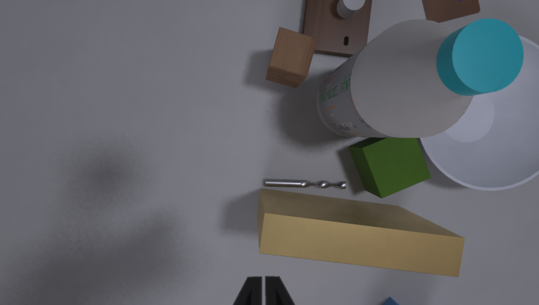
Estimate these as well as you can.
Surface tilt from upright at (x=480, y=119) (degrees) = 90
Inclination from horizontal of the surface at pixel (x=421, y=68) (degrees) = 63
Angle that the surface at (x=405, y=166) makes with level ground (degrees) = 0
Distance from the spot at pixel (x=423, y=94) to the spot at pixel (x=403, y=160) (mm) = 144
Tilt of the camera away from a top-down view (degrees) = 4
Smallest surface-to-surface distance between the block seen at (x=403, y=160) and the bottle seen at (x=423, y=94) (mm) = 5
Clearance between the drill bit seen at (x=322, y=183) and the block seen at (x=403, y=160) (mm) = 15
